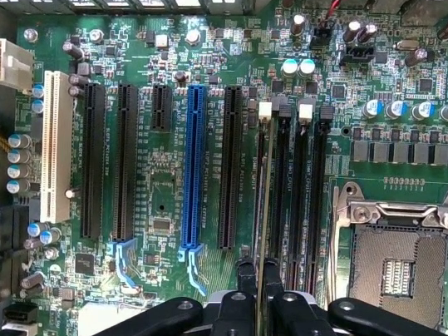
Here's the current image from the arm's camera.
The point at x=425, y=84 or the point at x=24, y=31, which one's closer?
The point at x=425, y=84.

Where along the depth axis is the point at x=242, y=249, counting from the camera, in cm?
About 18.7 centimetres.

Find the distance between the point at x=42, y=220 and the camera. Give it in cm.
About 18.5 centimetres.

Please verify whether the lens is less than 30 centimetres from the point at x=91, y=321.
Yes.

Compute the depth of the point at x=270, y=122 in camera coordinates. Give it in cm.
About 17.4 centimetres.

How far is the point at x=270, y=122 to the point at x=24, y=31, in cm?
About 16.0 centimetres.

